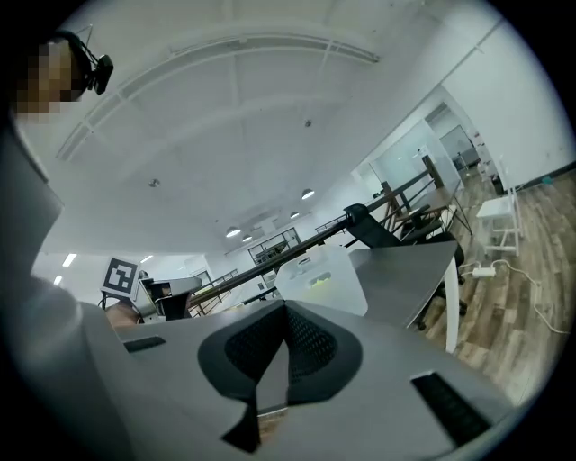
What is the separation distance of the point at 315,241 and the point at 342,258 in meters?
0.792

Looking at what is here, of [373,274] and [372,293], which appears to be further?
[373,274]

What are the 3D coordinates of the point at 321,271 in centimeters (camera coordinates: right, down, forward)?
(9.4, 11.6, 35.7)

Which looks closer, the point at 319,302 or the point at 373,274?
the point at 319,302

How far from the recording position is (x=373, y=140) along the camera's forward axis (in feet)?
8.831

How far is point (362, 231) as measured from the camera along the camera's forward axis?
1000 mm

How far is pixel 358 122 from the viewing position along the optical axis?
107.59 inches

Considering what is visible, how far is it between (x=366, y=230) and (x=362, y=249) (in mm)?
173

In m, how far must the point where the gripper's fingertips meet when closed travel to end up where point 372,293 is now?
0.501

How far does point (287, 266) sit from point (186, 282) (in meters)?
0.509

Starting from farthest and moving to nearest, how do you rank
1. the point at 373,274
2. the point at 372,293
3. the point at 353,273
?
the point at 373,274, the point at 372,293, the point at 353,273

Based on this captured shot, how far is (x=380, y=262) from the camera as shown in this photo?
2.055ft

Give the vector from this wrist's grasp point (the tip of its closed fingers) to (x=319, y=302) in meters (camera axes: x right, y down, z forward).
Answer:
(0.101, 0.161, 0.254)

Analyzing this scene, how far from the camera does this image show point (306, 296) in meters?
0.363

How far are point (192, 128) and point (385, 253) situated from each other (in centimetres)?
311.7

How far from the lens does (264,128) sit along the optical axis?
2617 millimetres

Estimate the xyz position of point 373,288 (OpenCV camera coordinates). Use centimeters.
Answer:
(33.8, 23.2, 45.4)

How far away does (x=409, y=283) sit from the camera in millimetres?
350

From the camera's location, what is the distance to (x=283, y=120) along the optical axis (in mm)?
2629

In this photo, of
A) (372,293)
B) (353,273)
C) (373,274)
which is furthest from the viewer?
(373,274)

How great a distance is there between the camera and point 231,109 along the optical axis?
6.018 ft

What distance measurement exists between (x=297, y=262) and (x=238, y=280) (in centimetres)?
59.0

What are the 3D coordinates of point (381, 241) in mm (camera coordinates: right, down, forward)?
(758, 102, 970)

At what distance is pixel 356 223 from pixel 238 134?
9.519ft

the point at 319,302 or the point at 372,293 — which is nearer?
the point at 319,302
